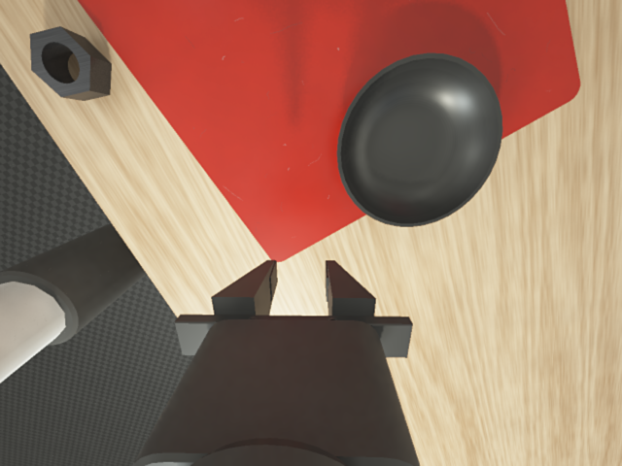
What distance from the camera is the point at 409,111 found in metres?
0.20

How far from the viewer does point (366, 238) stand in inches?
9.67

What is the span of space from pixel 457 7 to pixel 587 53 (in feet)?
0.36

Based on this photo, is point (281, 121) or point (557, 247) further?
point (557, 247)

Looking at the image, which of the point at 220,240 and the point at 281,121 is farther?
the point at 220,240

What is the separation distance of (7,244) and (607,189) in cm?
182.1

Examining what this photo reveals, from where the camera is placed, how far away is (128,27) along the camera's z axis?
7.15 inches

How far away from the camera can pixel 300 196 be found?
0.23 metres

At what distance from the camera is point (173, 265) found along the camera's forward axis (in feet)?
0.83

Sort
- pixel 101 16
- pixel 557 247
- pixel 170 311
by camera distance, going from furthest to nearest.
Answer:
1. pixel 170 311
2. pixel 557 247
3. pixel 101 16

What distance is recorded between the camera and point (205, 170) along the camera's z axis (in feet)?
0.72

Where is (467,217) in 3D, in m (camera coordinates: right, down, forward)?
(0.150, -0.014, 0.239)

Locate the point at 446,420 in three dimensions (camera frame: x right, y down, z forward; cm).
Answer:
(18.7, 26.0, 34.5)

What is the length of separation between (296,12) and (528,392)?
1.619 feet

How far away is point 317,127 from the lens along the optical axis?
20.7 centimetres

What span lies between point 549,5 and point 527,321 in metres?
0.29

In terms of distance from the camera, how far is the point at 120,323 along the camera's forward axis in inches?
49.37
